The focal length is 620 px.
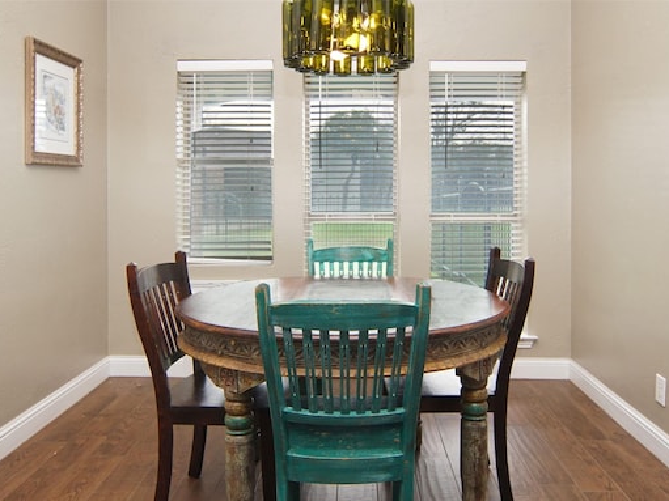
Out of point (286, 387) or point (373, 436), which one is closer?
point (373, 436)

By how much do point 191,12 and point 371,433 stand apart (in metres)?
3.35

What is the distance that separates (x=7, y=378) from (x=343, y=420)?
2.07 m

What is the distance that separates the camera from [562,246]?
4074mm

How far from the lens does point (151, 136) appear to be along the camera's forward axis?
410cm

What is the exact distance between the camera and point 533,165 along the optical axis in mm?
4065

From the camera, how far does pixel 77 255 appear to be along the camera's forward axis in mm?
3672

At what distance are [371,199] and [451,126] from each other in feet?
2.39

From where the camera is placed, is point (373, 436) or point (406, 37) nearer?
point (373, 436)

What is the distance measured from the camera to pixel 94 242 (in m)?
3.91

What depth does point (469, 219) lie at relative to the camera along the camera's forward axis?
4151 millimetres

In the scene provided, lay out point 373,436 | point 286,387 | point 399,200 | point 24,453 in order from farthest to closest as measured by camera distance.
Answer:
point 399,200
point 24,453
point 286,387
point 373,436

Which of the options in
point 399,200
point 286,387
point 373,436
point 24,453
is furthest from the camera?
point 399,200

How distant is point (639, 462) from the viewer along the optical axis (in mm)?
2766

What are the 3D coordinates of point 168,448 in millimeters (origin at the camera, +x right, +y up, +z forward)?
(-564, -671, 2086)

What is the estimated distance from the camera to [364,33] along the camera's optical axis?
2.27 m

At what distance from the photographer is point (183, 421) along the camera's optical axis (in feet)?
6.79

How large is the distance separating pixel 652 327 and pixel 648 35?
54.6 inches

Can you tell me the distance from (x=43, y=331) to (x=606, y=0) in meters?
3.57

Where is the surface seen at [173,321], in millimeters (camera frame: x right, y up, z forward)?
(-621, -272, 2368)

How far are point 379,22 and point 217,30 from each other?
212cm

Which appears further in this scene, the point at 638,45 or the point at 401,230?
the point at 401,230

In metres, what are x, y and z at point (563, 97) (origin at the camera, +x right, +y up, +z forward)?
(1.50, 1.00, 4.03)
